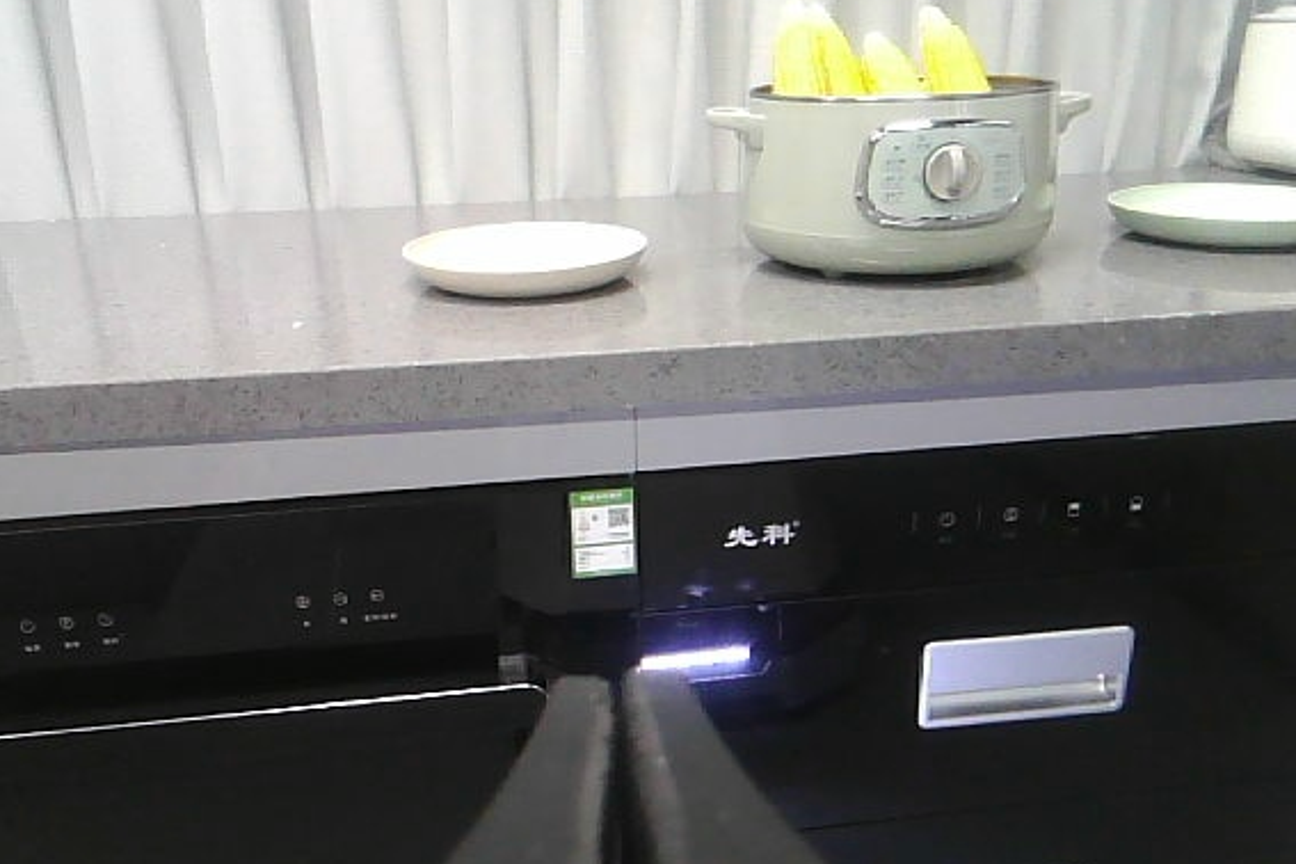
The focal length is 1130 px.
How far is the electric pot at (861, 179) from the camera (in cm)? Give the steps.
True span: about 23.1 cm
Edges: (746, 184), (1054, 172)
Apparent span = sqrt((1054 - 746)^2 + (184 - 172)^2) = 308 px
Depth = focal length * true span / apparent span = 1130 * 23.1 / 308 = 84.8 cm
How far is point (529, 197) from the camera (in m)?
1.350
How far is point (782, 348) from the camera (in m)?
0.739
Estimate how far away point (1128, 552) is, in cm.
83.3
